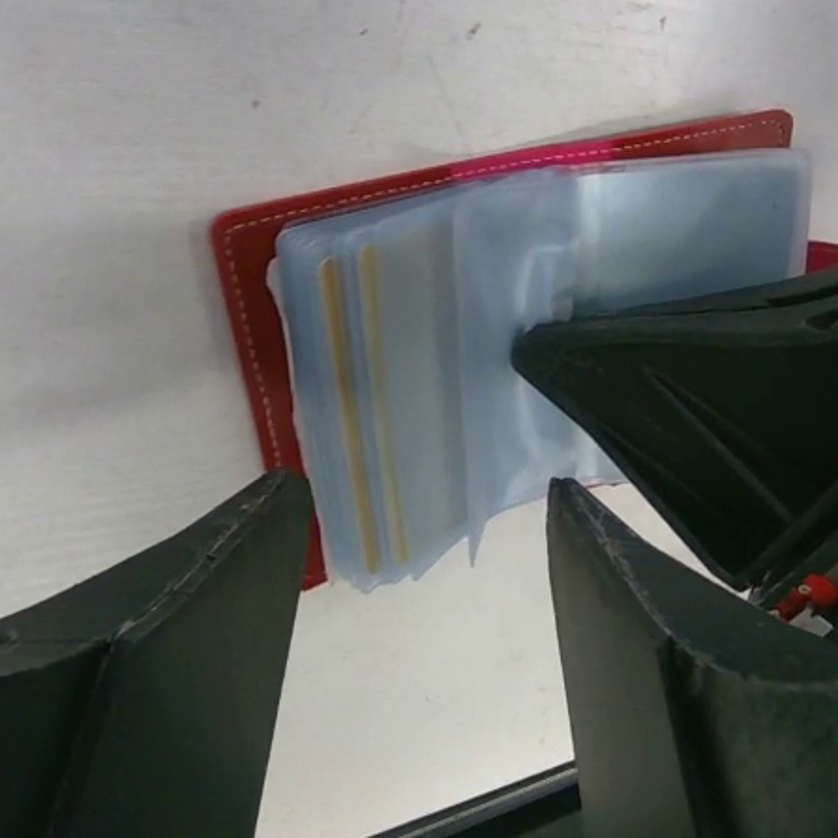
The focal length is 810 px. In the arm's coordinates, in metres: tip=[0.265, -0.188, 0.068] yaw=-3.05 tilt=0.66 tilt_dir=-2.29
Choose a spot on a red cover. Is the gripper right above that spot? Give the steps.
Red cover: at (242, 233)
Going straight down, the gripper lands at: (329, 390)
Error right in the image ≈ -0.014 m
Error up in the image ≈ 0.036 m
Image right, in the arm's axes = (cos(yaw), sin(yaw)) = (cos(-3.05), sin(-3.05)) = (-0.996, -0.091)
Image up, in the arm's axes = (-sin(yaw), cos(yaw)) = (0.091, -0.996)
Move = error right * image right + error up * image up = -0.014 * (-0.996, -0.091) + 0.036 * (0.091, -0.996) = (0.017, -0.035) m
Target = tip + move = (0.265, -0.188) + (0.017, -0.035) = (0.282, -0.223) m
Length of the move = sqrt(0.017^2 + (-0.035)^2) = 0.039 m
Lined up (within 0.02 m)? 0.039 >= 0.02, so no
